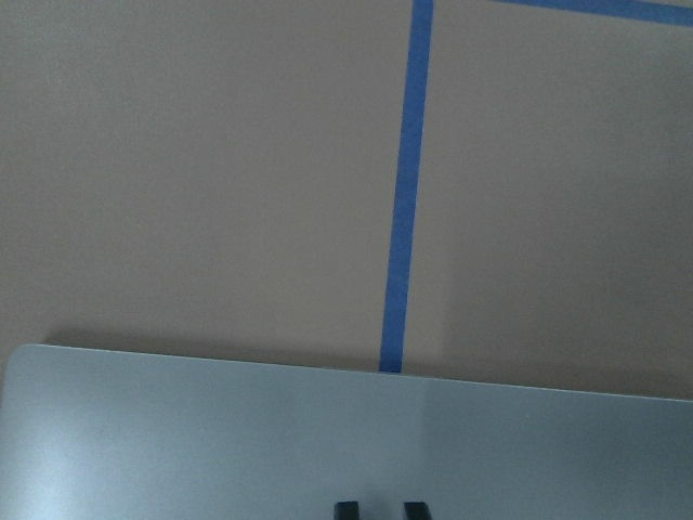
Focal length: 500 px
1. Give me the range from the camera to the spot at 431,358.
A) 41.1 centimetres
B) 22.5 centimetres
B
2. Tell me how far it is between the spot at 293,192 and the spot at 553,340.
A) 75.2 centimetres
B) 42.5 centimetres
C) 24.0 centimetres
D) 13.6 centimetres
D
3. distance camera the spot at 293,192
A) 16.0 centimetres
B) 23.0 centimetres
C) 7.8 centimetres
D) 11.2 centimetres
B
